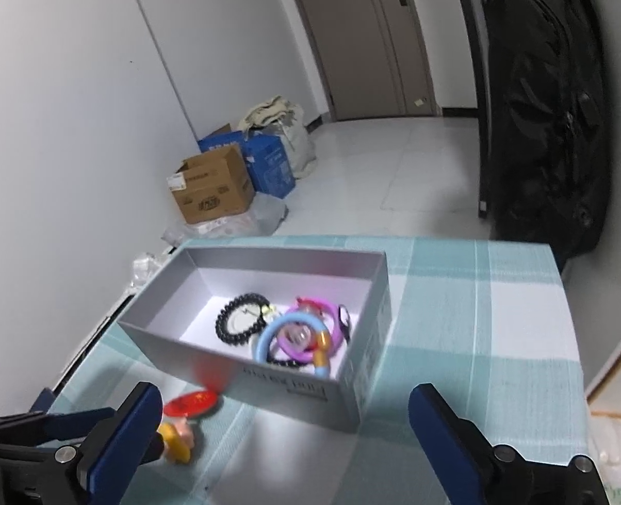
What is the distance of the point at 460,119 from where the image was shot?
199.2 cm

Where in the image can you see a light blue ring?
(281, 338)

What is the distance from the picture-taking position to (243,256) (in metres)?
0.253

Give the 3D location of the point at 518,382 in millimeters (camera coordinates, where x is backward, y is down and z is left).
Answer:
(-157, 75, -133)

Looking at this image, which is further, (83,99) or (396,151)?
(396,151)

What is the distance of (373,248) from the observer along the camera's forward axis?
0.310 metres

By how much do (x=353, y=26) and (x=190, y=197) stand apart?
6.007 ft

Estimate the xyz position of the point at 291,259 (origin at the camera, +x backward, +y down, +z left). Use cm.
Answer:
(-23.4, 0.5, 1.4)

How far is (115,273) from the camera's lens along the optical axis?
0.966m

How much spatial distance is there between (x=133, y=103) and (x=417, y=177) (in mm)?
1207

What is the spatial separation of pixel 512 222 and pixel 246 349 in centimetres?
39.9

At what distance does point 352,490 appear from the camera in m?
0.135

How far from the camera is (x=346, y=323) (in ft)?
0.704

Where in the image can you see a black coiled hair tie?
[239, 321]

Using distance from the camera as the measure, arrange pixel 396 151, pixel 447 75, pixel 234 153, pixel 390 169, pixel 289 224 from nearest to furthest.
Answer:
1. pixel 234 153
2. pixel 289 224
3. pixel 390 169
4. pixel 396 151
5. pixel 447 75

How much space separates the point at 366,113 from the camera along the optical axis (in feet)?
7.635

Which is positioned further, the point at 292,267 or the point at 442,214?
the point at 442,214

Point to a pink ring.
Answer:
[315,332]

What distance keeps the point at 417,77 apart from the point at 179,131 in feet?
5.638

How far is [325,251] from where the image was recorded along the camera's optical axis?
21.7cm
